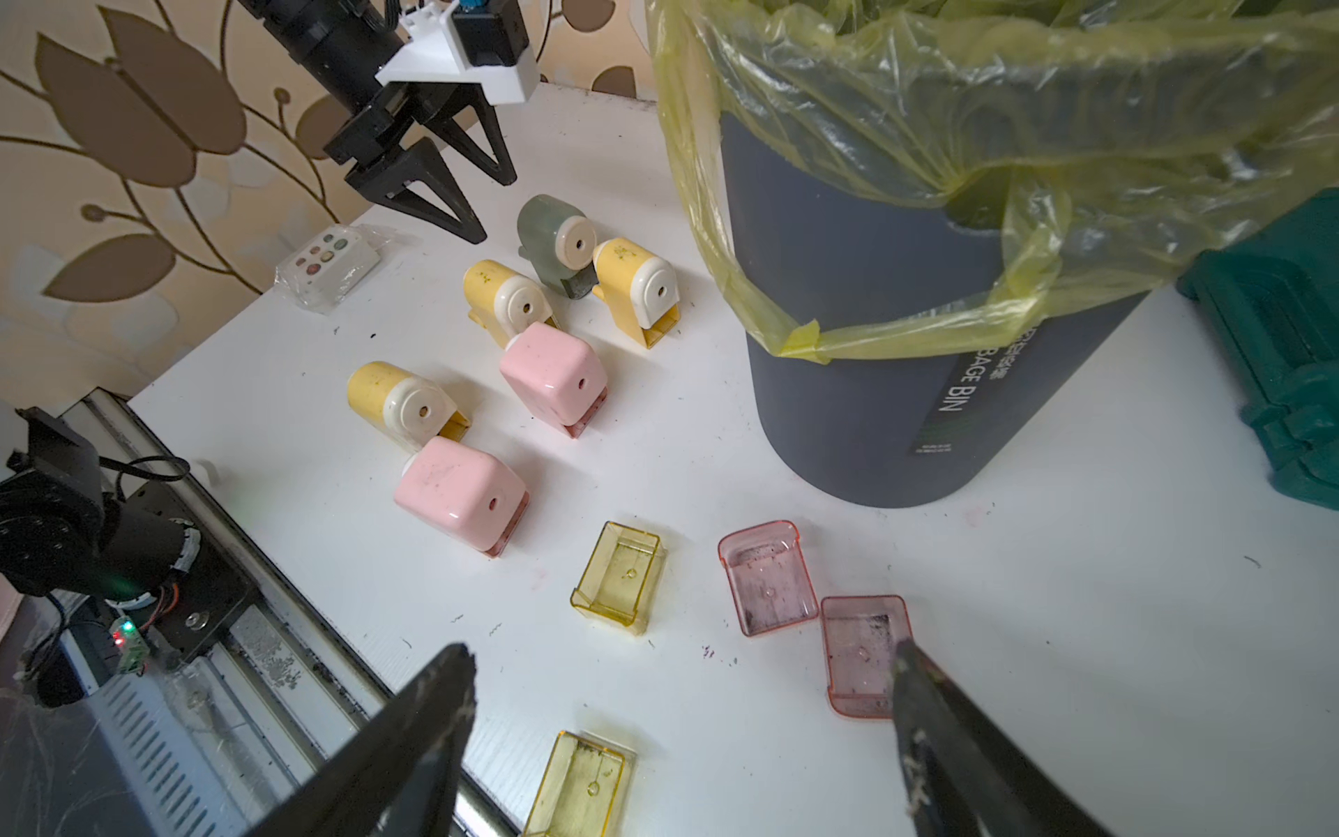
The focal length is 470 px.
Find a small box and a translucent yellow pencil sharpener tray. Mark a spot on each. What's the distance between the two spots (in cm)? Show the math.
Small box: at (760, 553), depth ≈ 33.9 cm
Translucent yellow pencil sharpener tray: at (616, 591), depth ≈ 34.1 cm
Gap in the image plane ≈ 10.8 cm
Depth gap = 34.1 − 33.9 = 0.2 cm
Straight-line distance = √(gap in the image plane² + depth gap²) = √(10.8² + 0.2²) = 10.8 cm
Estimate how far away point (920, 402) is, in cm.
22.1
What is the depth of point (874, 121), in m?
0.126
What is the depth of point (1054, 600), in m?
0.297
